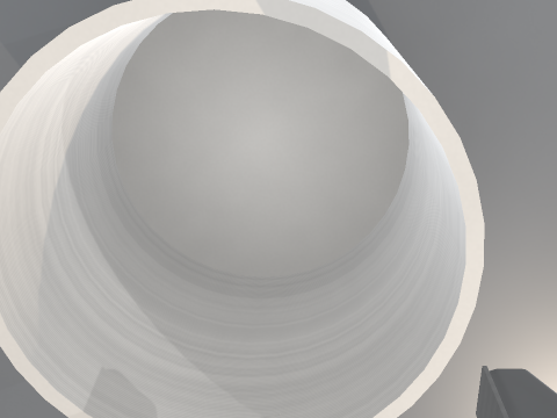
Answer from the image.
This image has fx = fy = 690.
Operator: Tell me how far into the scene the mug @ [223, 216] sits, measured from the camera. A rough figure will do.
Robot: 20 cm
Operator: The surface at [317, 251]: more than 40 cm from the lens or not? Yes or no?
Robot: no
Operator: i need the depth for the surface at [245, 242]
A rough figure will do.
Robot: 20 cm
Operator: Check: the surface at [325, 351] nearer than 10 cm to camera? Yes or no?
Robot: no
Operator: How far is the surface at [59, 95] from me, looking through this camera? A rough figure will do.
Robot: 13 cm
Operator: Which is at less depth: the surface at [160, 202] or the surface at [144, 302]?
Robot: the surface at [144, 302]
